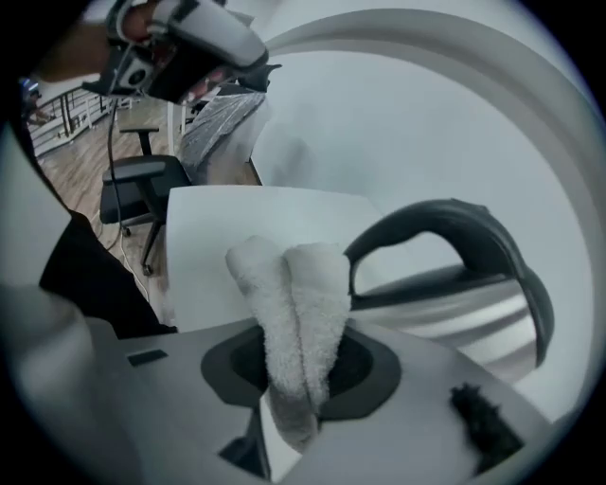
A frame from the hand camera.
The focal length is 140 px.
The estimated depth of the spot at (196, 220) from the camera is 0.183 meters.
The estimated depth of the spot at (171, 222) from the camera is 0.163 meters.
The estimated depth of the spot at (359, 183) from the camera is 0.580 meters.
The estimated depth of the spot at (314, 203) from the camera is 0.345 meters.
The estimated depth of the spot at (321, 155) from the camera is 0.724 meters.
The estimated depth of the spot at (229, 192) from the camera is 0.237 meters.
